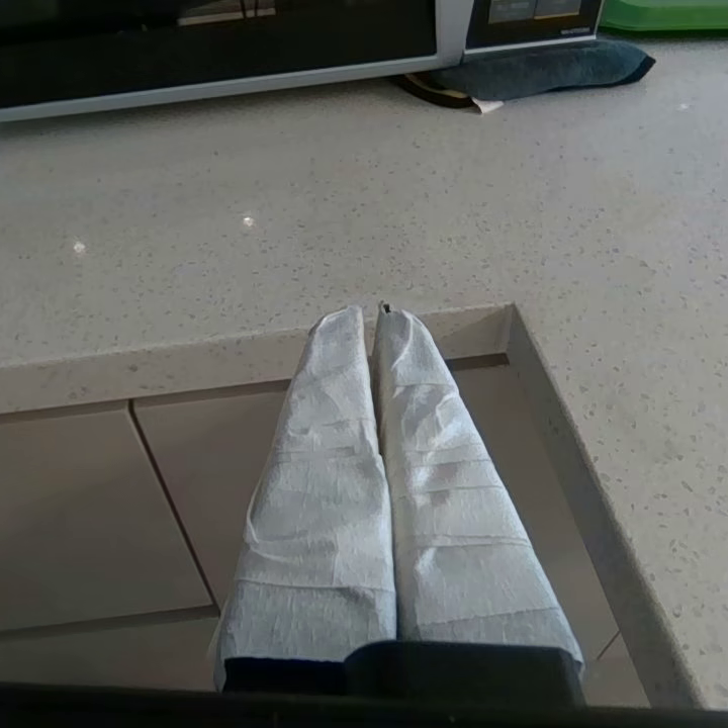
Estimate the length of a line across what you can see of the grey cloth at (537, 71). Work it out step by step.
Physical size ≈ 16.5 cm
Endpoints: (440, 85), (648, 56)
Apparent size = sqrt((648 - 440)^2 + (85 - 56)^2) = 210 px
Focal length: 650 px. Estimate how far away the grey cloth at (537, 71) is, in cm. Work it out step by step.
Distance from the camera = focal length * physical size / apparent size = 650 * 16.5 / 210 = 51.1 cm
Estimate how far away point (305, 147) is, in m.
0.464
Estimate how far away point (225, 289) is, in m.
0.367
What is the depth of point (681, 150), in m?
0.431
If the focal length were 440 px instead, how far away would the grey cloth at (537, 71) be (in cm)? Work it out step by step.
Distance from the camera = focal length * physical size / apparent size = 440 * 16.5 / 210 = 34.6 cm
